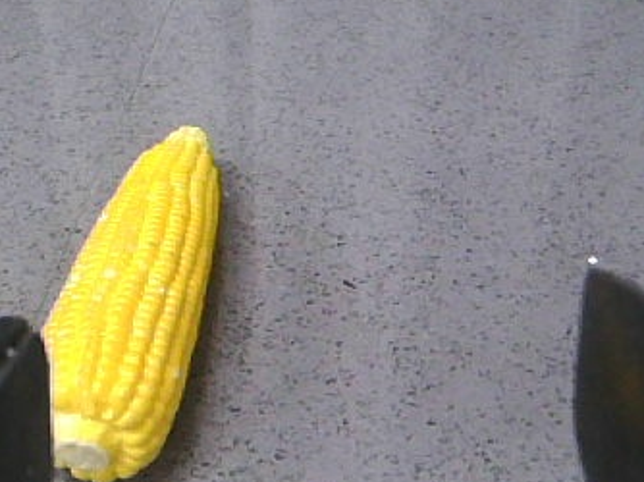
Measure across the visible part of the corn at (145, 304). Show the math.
Real size ≈ 4.9 cm
Endpoints: (64, 285), (199, 318)
Size in pixels = √((199 − 64)² + (318 − 285)²) = 139 px
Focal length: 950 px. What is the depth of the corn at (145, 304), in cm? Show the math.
Distance = focal length × real size / size in pixels = 950 × 4.9 / 139 = 33.5 cm
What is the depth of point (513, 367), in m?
0.36
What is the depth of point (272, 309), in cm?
38.5
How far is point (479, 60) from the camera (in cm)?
55.8
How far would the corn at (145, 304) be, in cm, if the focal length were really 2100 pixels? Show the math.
Distance = focal length × real size / size in pixels = 2100 × 4.9 / 139 = 74.0 cm
